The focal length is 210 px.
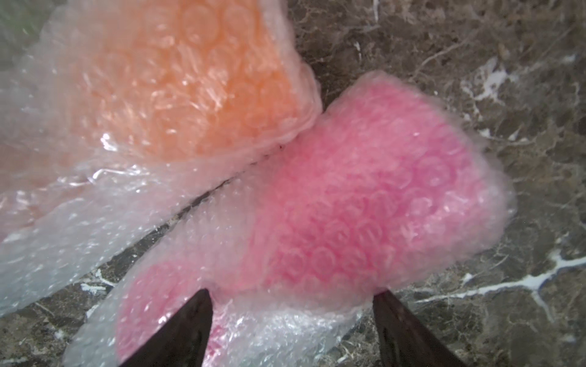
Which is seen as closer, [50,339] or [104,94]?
[104,94]

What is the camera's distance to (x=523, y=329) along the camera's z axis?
0.606ft

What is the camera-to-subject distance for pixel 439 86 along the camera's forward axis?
0.498 ft

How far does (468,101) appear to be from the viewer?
15.4cm

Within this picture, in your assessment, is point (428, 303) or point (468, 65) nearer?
point (468, 65)

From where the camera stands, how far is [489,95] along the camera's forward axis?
6.03 inches

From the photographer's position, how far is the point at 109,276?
0.563 feet

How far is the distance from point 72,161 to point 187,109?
0.055 m

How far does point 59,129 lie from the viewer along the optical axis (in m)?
0.077

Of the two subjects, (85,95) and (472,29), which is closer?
(85,95)

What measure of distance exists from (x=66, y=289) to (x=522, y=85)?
0.393 metres

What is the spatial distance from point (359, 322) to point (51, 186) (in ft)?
0.715

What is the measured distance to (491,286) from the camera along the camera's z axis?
17.7 cm

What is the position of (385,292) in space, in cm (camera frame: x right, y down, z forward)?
(4.0, 4.4, 8.8)

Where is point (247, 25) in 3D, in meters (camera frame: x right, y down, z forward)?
(-0.013, -0.043, 0.061)

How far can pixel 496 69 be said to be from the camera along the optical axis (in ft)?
0.494

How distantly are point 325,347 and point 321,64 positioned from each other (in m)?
0.220
